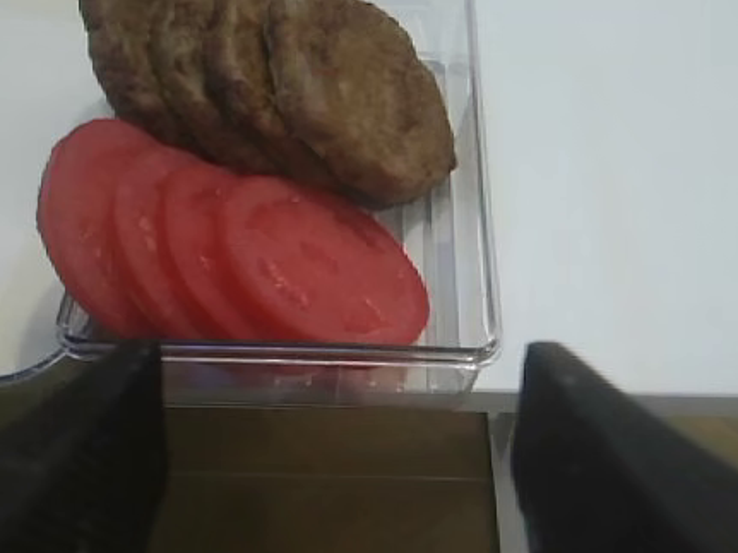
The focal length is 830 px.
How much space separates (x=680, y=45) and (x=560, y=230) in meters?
0.13

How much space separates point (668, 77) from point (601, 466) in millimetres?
330

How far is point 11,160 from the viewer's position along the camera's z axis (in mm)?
354

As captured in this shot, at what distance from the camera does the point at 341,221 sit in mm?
299

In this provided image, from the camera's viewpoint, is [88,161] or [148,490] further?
[88,161]

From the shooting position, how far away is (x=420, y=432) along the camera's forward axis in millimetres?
1119

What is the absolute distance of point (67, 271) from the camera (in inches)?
10.20

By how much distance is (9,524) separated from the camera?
69mm

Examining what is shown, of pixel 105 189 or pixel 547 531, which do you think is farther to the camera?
pixel 105 189

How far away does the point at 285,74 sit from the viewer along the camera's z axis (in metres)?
0.28

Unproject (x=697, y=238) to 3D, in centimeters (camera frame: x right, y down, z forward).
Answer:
(13.0, -1.5, 33.6)

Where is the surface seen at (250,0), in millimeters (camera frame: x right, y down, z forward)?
(-43, -101, 300)

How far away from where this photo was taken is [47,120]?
366 millimetres

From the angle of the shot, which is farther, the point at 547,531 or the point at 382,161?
the point at 382,161

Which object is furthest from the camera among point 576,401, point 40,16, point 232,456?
point 232,456

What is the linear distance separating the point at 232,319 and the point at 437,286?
0.09 metres

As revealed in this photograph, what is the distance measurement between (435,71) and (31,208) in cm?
18.4

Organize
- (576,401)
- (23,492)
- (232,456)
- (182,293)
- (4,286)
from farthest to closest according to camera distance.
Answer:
(232,456) → (4,286) → (182,293) → (576,401) → (23,492)

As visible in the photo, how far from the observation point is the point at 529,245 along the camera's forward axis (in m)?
0.33

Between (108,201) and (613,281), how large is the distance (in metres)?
0.19

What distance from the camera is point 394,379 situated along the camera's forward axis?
11.02 inches

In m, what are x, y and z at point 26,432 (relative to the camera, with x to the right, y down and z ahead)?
(-0.036, 0.016, 0.088)

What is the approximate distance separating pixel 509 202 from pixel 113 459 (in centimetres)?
26.8
